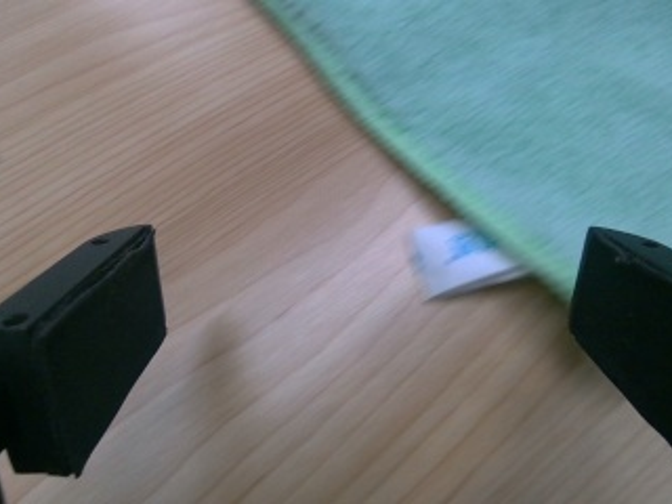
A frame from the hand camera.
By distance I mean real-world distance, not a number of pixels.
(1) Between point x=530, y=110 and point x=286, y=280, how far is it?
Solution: Approx. 9.4 cm.
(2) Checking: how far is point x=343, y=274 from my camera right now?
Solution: Approx. 12.3 cm.
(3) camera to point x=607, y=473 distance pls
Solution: Approx. 10.3 cm.
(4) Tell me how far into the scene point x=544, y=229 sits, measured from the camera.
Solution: Approx. 12.7 cm.
